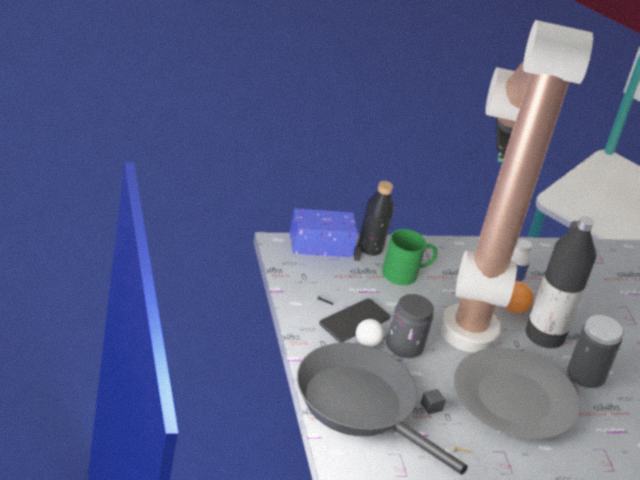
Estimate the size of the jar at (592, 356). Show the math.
Real size ≈ 15.3 cm
Edges: (581, 385), (609, 317)
Size in the image = sqrt((609 - 581)^2 + (385 - 317)^2) = 74 px
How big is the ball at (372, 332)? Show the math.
Real size ≈ 5.3 cm
Edges: (357, 328), (382, 336)
Size in the image = sqrt((382 - 357)^2 + (336 - 328)^2) = 26 px
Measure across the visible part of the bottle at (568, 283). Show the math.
Real size ≈ 8.7 cm
Edges: (544, 274), (584, 289)
Size in the image = sqrt((584 - 544)^2 + (289 - 274)^2) = 43 px
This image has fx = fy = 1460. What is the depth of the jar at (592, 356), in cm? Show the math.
Depth = focal length * real size / size in the image = 1460 * 15.3 / 74 = 301.9 cm
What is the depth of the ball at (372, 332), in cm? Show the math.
Depth = focal length * real size / size in the image = 1460 * 5.3 / 26 = 297.6 cm
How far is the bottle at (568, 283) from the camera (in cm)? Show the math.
Depth = focal length * real size / size in the image = 1460 * 8.7 / 43 = 295.4 cm
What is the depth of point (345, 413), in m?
2.83
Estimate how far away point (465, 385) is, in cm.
294.0
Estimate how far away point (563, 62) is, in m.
2.64
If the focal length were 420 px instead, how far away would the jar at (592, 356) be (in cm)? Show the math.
Depth = focal length * real size / size in the image = 420 * 15.3 / 74 = 86.8 cm
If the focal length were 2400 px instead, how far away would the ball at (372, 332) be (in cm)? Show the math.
Depth = focal length * real size / size in the image = 2400 * 5.3 / 26 = 489.2 cm
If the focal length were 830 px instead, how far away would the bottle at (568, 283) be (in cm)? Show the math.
Depth = focal length * real size / size in the image = 830 * 8.7 / 43 = 167.9 cm
